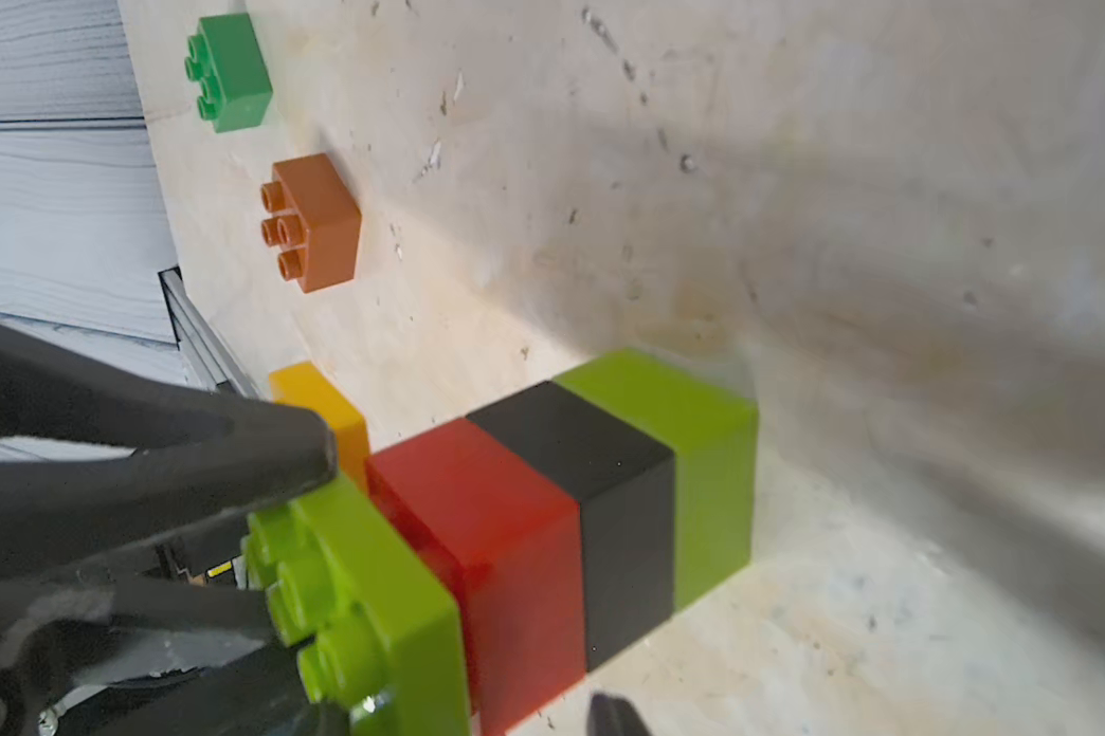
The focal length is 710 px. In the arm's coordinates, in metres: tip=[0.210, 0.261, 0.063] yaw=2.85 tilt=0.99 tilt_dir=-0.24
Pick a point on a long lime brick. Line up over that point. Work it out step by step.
Long lime brick: pixel (406, 627)
Going straight down, the gripper lands at: (486, 713)
Offset right in the picture ≈ -0.003 m
Offset up in the picture ≈ 0.020 m
Picture right, in the arm's axes = (cos(yaw), sin(yaw)) = (cos(2.85), sin(2.85)) = (-0.958, 0.287)
Picture up, in the arm's axes = (-sin(yaw), cos(yaw)) = (-0.287, -0.958)
Move = offset right × picture right + offset up × picture up = -0.003 × (-0.958, 0.287) + 0.020 × (-0.287, -0.958) = (-0.003, -0.020) m
Goal = tip + move = (0.210, 0.261) + (-0.003, -0.020) = (0.207, 0.241) m
Length of the move = √((-0.003)² + (-0.020)²) = 0.02022 m
Lined up before moving (within 0.02 m)? 0.02022 ≥ 0.02, so no
